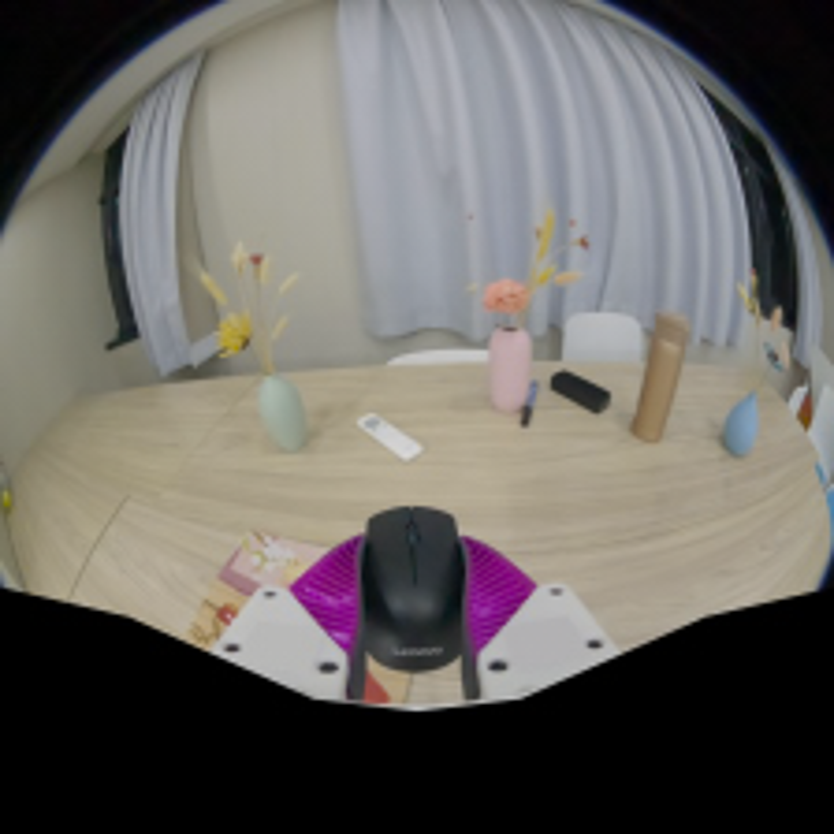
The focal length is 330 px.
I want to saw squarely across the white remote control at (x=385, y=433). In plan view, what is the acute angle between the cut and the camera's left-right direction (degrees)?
around 37 degrees
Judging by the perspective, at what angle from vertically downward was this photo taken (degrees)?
around 56 degrees
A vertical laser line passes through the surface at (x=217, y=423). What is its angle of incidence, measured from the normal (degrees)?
around 0 degrees
